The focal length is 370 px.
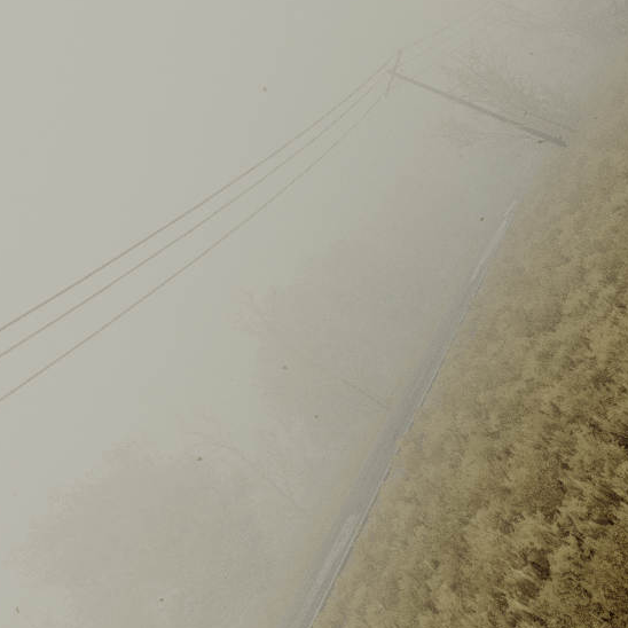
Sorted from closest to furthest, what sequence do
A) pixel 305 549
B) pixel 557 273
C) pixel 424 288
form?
pixel 557 273 < pixel 305 549 < pixel 424 288

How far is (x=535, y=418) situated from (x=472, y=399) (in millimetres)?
4367

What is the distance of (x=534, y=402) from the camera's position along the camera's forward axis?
25.1ft

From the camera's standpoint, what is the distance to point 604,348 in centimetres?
622

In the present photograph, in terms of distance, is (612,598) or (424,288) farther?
(424,288)

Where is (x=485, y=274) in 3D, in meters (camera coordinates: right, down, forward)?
(10.54, -2.52, 23.14)

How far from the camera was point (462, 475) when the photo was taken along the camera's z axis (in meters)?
8.67

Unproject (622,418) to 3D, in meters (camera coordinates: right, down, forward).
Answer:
(4.09, 1.37, 5.18)

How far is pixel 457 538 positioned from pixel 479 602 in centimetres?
205

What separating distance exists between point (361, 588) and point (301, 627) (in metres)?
6.07

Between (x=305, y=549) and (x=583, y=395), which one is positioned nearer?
(x=583, y=395)

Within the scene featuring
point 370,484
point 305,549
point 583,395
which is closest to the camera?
point 583,395

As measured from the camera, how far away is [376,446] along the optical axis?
22532 mm

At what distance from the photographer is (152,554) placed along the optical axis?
27775mm

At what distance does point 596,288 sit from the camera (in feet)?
27.1

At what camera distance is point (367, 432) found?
31.5 m

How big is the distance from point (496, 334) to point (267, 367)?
34.8m

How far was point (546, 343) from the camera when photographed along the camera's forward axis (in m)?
8.47

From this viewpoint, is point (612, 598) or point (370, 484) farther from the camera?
point (370, 484)
